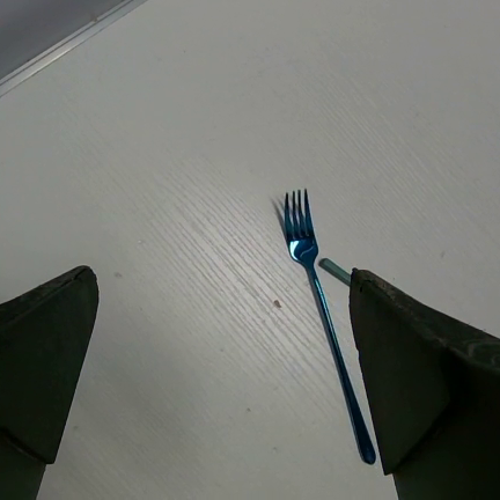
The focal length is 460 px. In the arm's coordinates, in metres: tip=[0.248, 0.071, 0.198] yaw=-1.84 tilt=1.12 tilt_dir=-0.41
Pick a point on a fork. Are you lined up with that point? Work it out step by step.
Fork: pixel (296, 219)
Spot straight below the gripper: (162, 304)
Error right in the picture ≈ 0.103 m
Error up in the picture ≈ 0.068 m
Picture right, in the arm's axes = (cos(yaw), sin(yaw)) = (cos(-1.84), sin(-1.84)) = (-0.266, -0.964)
Picture up, in the arm's axes = (-sin(yaw), cos(yaw)) = (0.964, -0.266)
Move = error right * picture right + error up * picture up = 0.103 * (-0.266, -0.964) + 0.068 * (0.964, -0.266) = (0.038, -0.117) m
Target = tip + move = (0.248, 0.071) + (0.038, -0.117) = (0.286, -0.046) m
Length of the move = sqrt(0.038^2 + (-0.117)^2) = 0.123 m
Lined up (within 0.02 m)? 0.123 >= 0.02, so no
